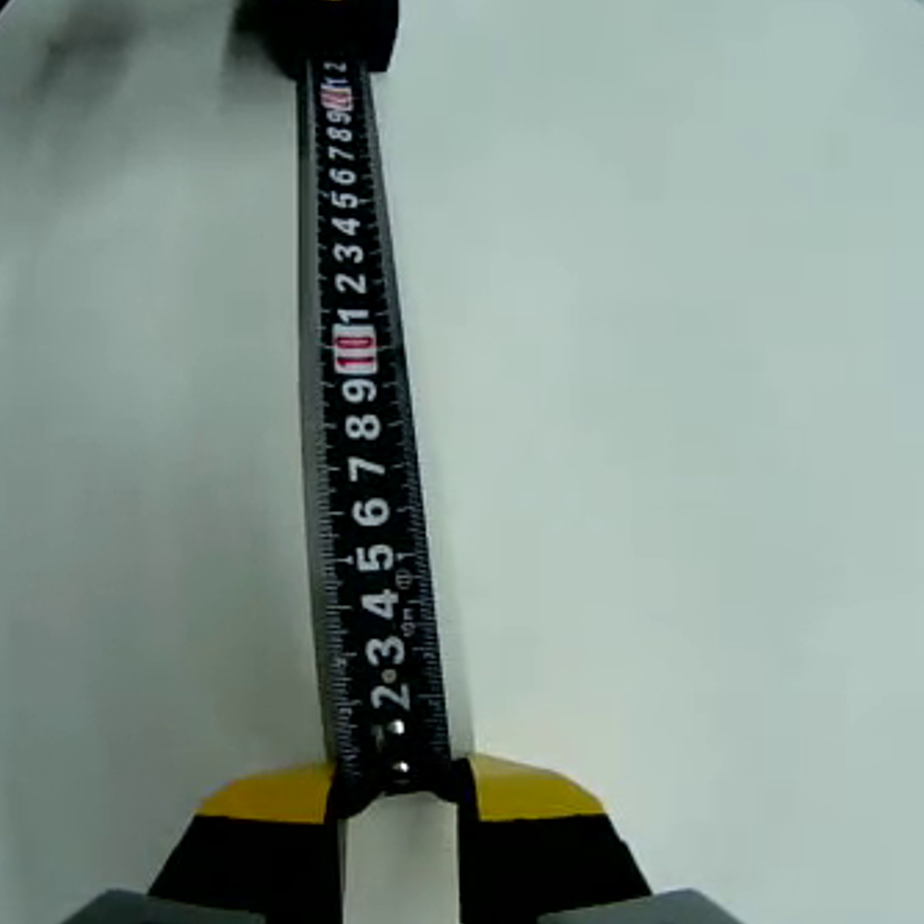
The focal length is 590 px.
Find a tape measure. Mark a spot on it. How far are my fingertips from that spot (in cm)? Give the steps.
Where the fingertips would meet: at (399, 753), depth ≈ 12.5 cm
Tape measure: at (369, 532), depth ≈ 12.9 cm
Forward = object depth - fingertip depth = 12.9 - 12.5 = 0.4 cm
Right of the fingertips ≈ -0.7 cm
Down from the fingertips ≈ -5.2 cm
Straight-line distance = √(forward² + right² + down²) = √(0.4² + (-0.7)² + (-5.2)²) = 5.3 cm
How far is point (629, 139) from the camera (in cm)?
17.3
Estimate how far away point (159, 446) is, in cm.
14.5
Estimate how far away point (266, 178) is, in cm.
16.6
